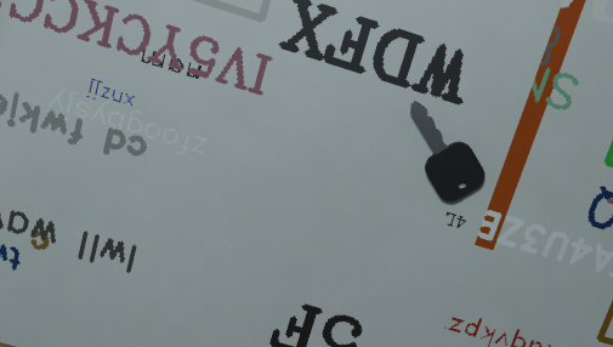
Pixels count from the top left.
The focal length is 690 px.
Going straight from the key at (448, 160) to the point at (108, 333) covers 0.166 meters.
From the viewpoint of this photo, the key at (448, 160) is 0.277 meters away.
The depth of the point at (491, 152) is 0.279 meters.
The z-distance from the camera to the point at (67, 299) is 0.306 meters.
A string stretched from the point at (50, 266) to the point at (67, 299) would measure 0.016 meters.
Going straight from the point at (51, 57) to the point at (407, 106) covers 0.142 meters.
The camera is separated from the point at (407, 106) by 0.278 meters.
